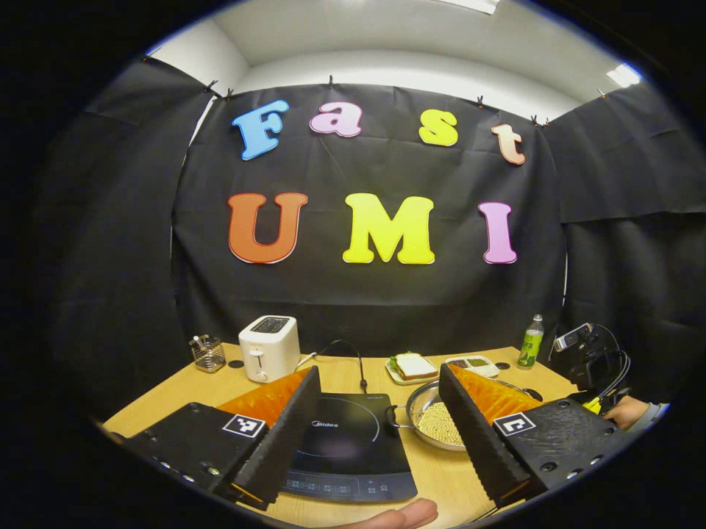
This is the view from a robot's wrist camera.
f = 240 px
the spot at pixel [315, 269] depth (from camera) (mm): 871
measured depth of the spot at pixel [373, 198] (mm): 881
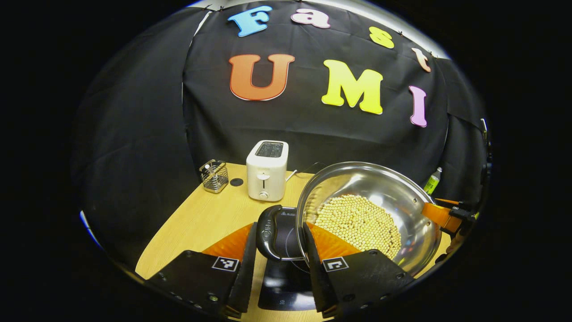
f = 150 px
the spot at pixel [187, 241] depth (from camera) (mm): 256
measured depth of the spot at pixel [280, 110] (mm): 641
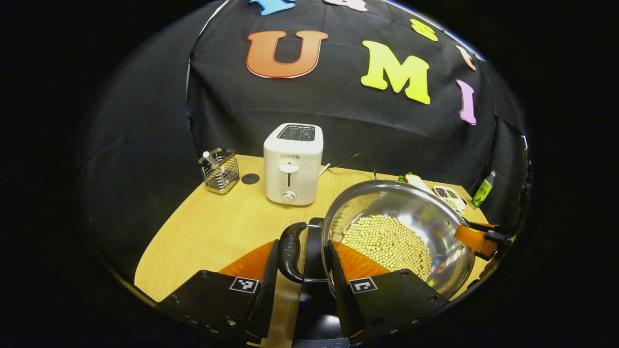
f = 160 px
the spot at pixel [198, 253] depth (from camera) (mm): 198
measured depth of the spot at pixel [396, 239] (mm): 201
